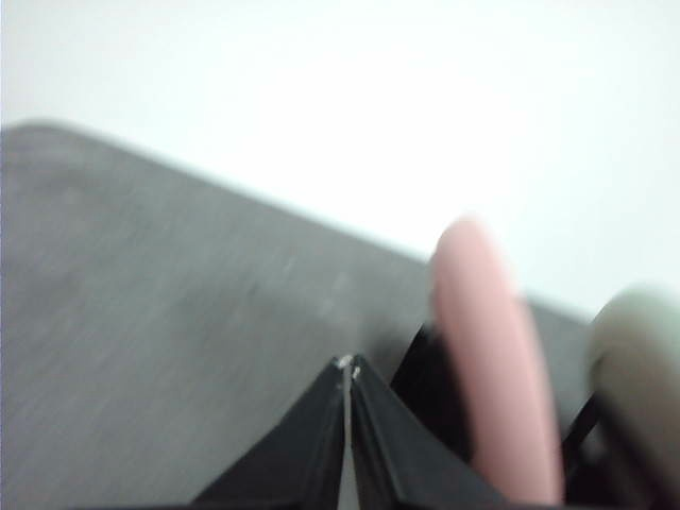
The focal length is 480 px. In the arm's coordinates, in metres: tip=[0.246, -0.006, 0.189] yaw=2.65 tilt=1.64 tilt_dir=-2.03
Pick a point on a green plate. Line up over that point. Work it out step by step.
Green plate: pixel (636, 372)
Where the gripper would land: below the image
Error right in the image: about 0.207 m
Error up in the image: about 0.170 m
Image right, in the arm's axes = (cos(yaw), sin(yaw)) = (cos(2.65), sin(2.65)) = (-0.882, 0.472)
Image up, in the arm's axes = (-sin(yaw), cos(yaw)) = (-0.472, -0.882)
Move = error right * image right + error up * image up = 0.207 * (-0.882, 0.472) + 0.170 * (-0.472, -0.882) = (-0.263, -0.052) m
Goal = tip + move = (0.246, -0.006) + (-0.263, -0.052) = (-0.017, -0.058) m
Distance to move = sqrt((-0.263)^2 + (-0.052)^2) = 0.268 m
Lined up already (within 0.02 m)? 0.268 >= 0.02, so no
